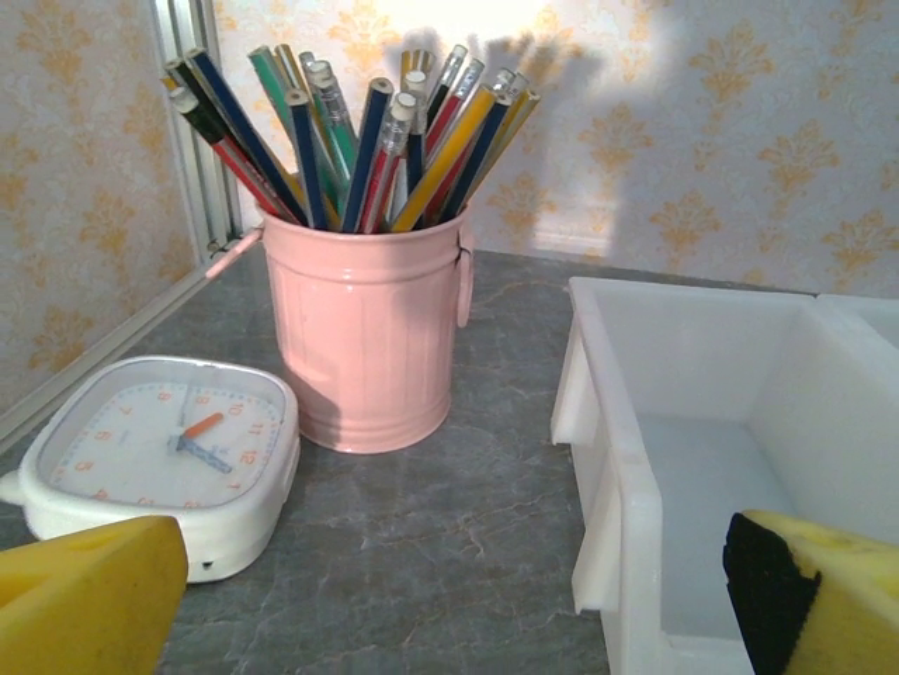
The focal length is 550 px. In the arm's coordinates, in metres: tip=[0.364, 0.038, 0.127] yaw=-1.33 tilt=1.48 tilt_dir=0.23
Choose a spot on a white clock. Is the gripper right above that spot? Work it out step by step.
White clock: pixel (148, 449)
Where the gripper would land: below the picture
Offset right in the picture ~ -0.113 m
Offset up in the picture ~ 0.101 m
Picture right, in the arm's axes = (cos(yaw), sin(yaw)) = (cos(-1.33), sin(-1.33)) = (0.238, -0.971)
Picture up, in the arm's axes = (-sin(yaw), cos(yaw)) = (0.971, 0.238)
Move = offset right * picture right + offset up * picture up = -0.113 * (0.238, -0.971) + 0.101 * (0.971, 0.238) = (0.071, 0.134) m
Goal = tip + move = (0.364, 0.038) + (0.071, 0.134) = (0.435, 0.172) m
Length of the move = sqrt(0.071**2 + 0.134**2) = 0.152 m
Lined up (within 0.02 m)? 0.152 >= 0.02, so no
